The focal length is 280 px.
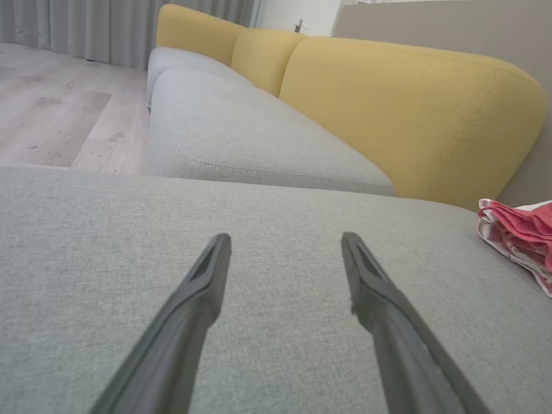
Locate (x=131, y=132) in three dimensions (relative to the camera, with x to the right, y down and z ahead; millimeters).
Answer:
(-708, -367, 1409)

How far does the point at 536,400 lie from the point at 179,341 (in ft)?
0.788

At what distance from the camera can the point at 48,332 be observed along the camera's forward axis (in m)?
0.129

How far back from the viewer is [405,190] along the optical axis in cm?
73.4

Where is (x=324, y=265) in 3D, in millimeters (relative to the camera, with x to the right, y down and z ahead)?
(39, 48, 227)

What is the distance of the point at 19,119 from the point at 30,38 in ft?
7.124

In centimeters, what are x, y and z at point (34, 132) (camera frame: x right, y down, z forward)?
(-97.7, -30.2, 114.4)

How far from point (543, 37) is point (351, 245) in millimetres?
1052

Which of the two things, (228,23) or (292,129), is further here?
(228,23)

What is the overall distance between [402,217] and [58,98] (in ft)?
6.303

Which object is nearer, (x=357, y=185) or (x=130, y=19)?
(x=357, y=185)

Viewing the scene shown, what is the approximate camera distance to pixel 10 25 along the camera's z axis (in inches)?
98.31

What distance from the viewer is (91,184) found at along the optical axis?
0.266 m

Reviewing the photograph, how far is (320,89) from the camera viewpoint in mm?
1165

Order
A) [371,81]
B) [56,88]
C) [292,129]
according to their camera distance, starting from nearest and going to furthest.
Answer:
[292,129] < [371,81] < [56,88]

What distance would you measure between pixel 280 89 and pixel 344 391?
63.68 inches

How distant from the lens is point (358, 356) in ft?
0.525

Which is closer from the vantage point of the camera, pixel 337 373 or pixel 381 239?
pixel 337 373

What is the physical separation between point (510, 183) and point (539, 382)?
2.582ft

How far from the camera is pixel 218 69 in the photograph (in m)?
1.671

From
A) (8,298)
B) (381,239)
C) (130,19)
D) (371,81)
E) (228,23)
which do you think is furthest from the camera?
(130,19)

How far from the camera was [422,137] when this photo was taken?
0.701 m

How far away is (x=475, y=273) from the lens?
0.287m
